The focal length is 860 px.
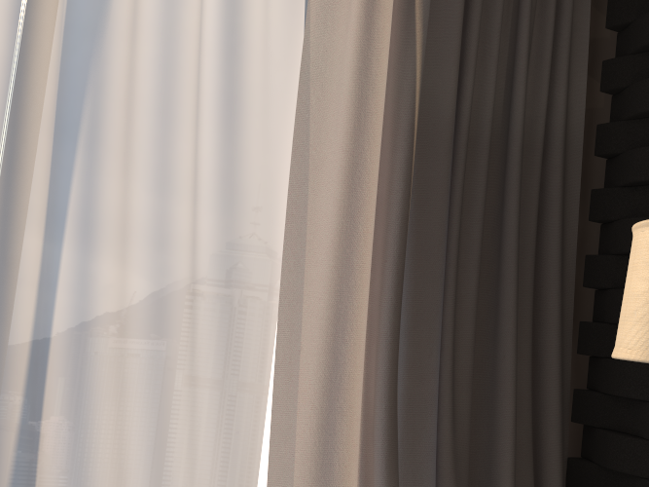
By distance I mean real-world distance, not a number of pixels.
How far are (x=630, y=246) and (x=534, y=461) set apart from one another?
0.69 m

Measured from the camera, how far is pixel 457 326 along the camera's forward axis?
93.5 inches

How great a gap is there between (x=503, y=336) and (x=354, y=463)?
56cm

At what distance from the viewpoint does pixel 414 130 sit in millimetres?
2265

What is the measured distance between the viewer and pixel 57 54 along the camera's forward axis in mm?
1882

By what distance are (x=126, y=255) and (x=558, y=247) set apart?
1.28 meters

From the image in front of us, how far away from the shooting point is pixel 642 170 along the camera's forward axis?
7.69 feet

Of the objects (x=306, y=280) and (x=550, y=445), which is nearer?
(x=306, y=280)

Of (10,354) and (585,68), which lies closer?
(10,354)

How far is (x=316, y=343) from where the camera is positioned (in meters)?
2.20

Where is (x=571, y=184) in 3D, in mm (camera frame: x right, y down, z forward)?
(767, -183, 2620)

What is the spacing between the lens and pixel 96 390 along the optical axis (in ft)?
6.31

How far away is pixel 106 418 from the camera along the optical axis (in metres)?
1.93

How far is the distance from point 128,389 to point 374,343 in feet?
2.11

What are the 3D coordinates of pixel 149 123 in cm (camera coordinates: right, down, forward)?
(-41, -28, 203)

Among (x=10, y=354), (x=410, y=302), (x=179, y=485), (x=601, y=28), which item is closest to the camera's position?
(x=10, y=354)

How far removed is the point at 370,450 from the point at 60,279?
89 cm

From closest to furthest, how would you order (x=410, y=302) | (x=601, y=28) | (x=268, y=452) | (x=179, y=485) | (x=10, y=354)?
(x=10, y=354)
(x=179, y=485)
(x=268, y=452)
(x=410, y=302)
(x=601, y=28)

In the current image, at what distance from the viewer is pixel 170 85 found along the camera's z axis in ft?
6.66

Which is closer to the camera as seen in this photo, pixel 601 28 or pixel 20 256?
pixel 20 256

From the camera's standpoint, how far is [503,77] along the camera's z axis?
8.48 ft

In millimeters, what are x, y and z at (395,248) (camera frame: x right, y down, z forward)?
(185, 14, 2213)

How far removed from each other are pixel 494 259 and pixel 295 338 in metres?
0.69
